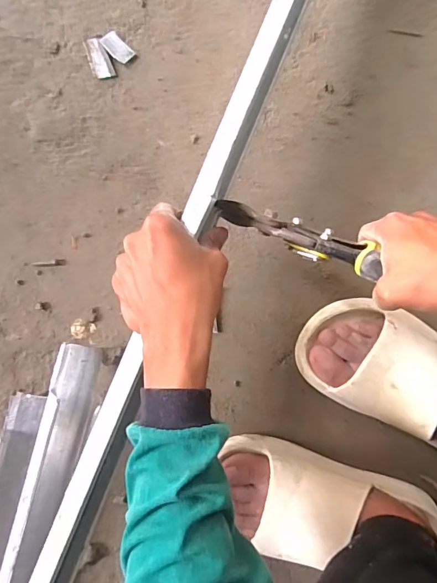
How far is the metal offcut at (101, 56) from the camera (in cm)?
43.7
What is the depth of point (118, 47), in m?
0.433
